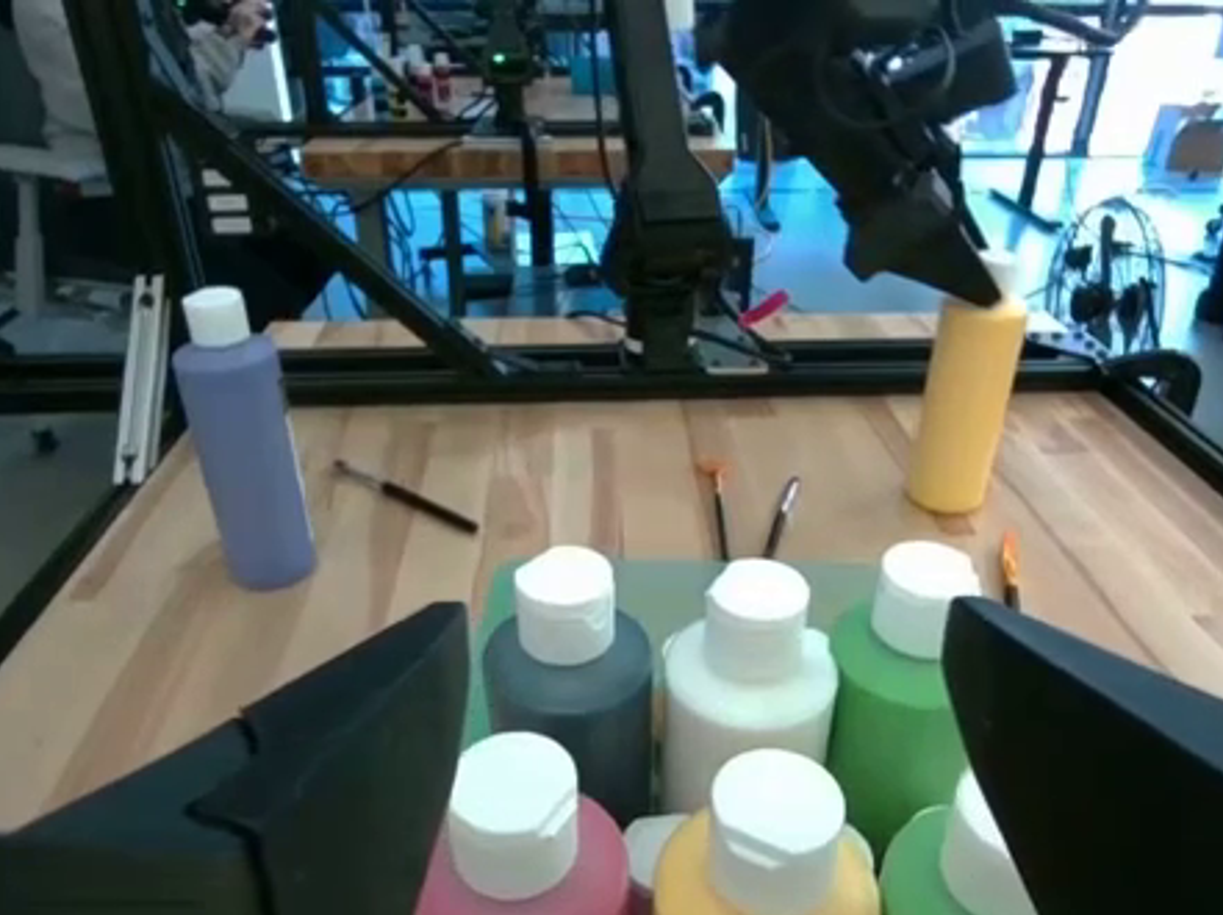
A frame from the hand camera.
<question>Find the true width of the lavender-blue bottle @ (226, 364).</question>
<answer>The true width of the lavender-blue bottle @ (226, 364) is 4.7cm.</answer>
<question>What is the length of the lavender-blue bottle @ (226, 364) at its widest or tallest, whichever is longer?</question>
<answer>The physical length of the lavender-blue bottle @ (226, 364) comes to roughly 16.5cm.</answer>
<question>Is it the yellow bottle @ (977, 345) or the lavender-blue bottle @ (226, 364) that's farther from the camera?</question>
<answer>Checking the yellow bottle @ (977, 345) against the lavender-blue bottle @ (226, 364), the farther from the camera turns out to be the yellow bottle.</answer>
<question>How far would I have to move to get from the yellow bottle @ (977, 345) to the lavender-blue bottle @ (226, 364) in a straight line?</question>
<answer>Measured in 3D, the distance from the yellow bottle @ (977, 345) to the lavender-blue bottle @ (226, 364) is 40.6cm.</answer>
